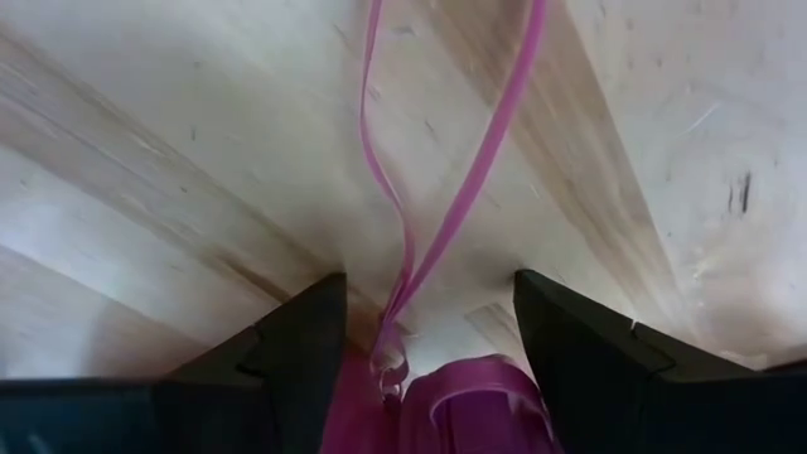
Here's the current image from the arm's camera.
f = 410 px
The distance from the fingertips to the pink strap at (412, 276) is 1 centimeter.
